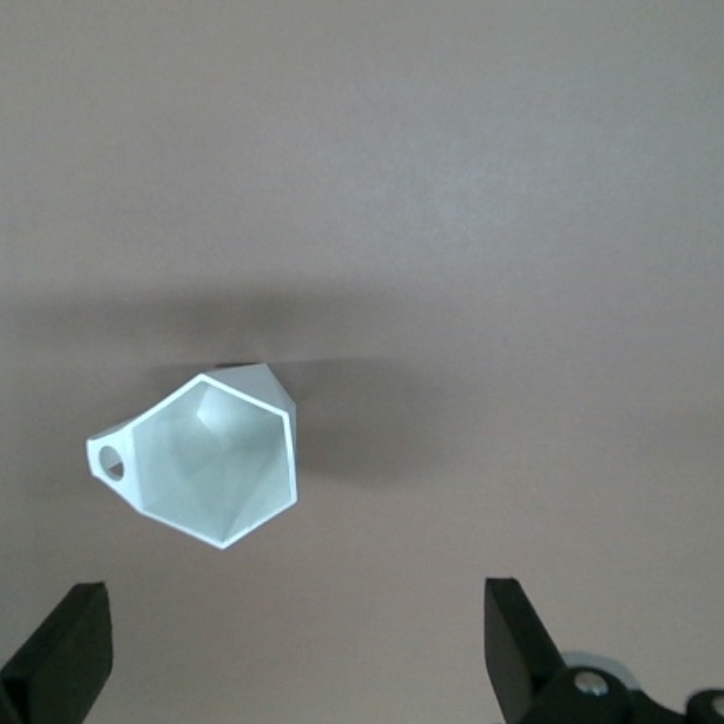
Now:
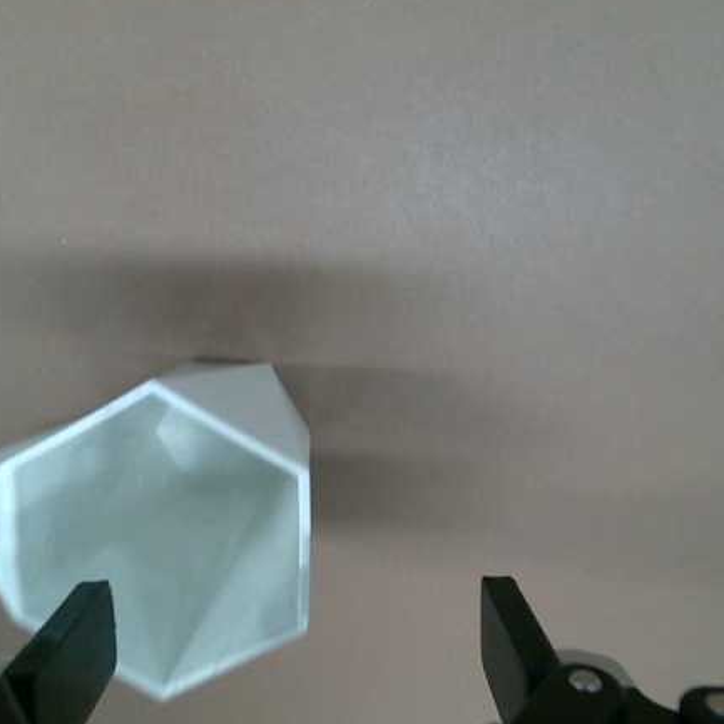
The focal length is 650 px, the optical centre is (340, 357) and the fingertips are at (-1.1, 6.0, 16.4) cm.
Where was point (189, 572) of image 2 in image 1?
[228, 492]
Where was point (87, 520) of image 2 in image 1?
[167, 464]
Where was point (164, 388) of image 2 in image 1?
[210, 378]
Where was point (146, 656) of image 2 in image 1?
[209, 528]
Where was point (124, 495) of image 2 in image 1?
[184, 451]
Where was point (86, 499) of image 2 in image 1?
[165, 452]
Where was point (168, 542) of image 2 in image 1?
[213, 477]
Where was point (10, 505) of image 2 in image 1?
[131, 451]
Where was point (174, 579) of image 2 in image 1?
[221, 494]
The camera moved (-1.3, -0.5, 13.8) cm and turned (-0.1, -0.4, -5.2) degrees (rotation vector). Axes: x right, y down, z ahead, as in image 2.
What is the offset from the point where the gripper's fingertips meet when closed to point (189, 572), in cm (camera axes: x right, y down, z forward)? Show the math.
In image 1: (228, 492)
Lens distortion: small
Without the rotation = (228, 492) rotated by (0.1, 0.4, 5.2) degrees = (221, 480)
Parallax in y = 480 - 572 = -92 px
Pixels from centre = 480 - 357 = 123 px
Depth = (focal length × move down - pixels from centre × move ahead) / parallax = (650 × (-0.5) - 123 × 13.8) / (-92) = (-325 - 1697.4) / (-92) = -2022.4 / (-92) = 22.0 cm
Right of the camera = (x - centre x) × depth / focal length = (189 - 340) × 22.0 / 650 = -5.1 cm
Down from the camera = (y - centre y) × depth / focal length = (572 - 357) × 22.0 / 650 = 7.3 cm
Offset = (right, down, depth) - fingertips = (-5.1, 7.3, 22.0) - (-1.1, 6.0, 16.4) = (-4.0, 1.3, 5.6) cm
Would the fingertips close on that exact spot? no
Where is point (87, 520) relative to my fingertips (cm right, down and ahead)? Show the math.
In image 1: (167, 464)
Lens distortion: small
Without the rotation = (167, 464) rotated by (0.1, 0.4, 5.2) degrees = (163, 447)
Parallax in x = 163 - 87 = 76 px
Pixels from centre = 163 - 340 = -177 px
Depth = (focal length × move right - pixels from centre × move ahead) / parallax = (650 × (-1.3) - (-177) × 13.8) / 76 = (-845 - (-2442.6)) / 76 = 1597.6 / 76 = 21.0 cm
Right of the camera = (x - centre x) × depth / focal length = (87 - 340) × 21.0 / 650 = -8.2 cm
Down from the camera = (y - centre y) × depth / focal length = (520 - 357) × 21.0 / 650 = 5.3 cm
Offset = (right, down, depth) - fingertips = (-8.2, 5.3, 21.0) - (-1.1, 6.0, 16.4) = (-7.1, -0.7, 4.6) cm
Would the fingertips close on that exact spot? no
